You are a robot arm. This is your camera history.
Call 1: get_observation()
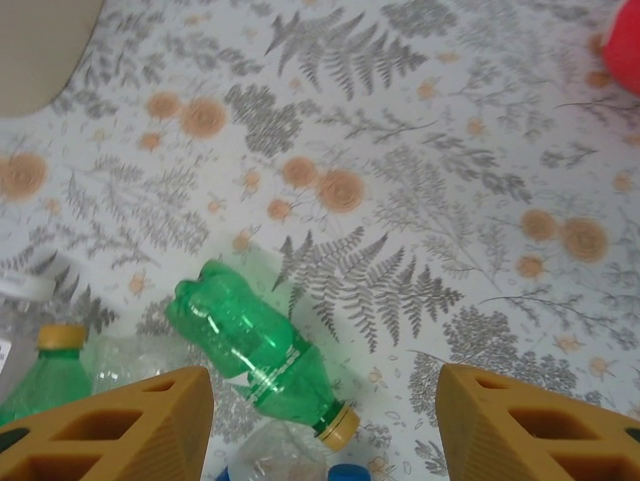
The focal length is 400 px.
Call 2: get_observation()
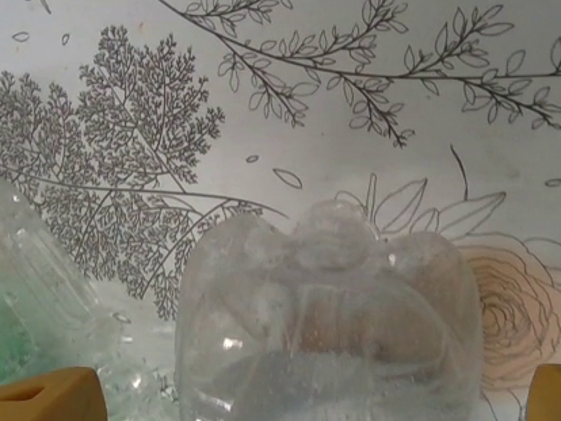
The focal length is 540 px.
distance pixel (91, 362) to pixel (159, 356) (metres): 0.036
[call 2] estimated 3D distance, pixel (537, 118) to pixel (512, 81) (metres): 0.009
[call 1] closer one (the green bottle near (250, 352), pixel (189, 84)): green bottle near (250, 352)
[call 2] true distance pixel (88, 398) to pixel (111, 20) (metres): 0.104
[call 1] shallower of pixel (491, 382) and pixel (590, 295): pixel (491, 382)
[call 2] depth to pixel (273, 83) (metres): 0.132
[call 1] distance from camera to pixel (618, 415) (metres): 0.067
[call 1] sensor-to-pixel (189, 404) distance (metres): 0.080
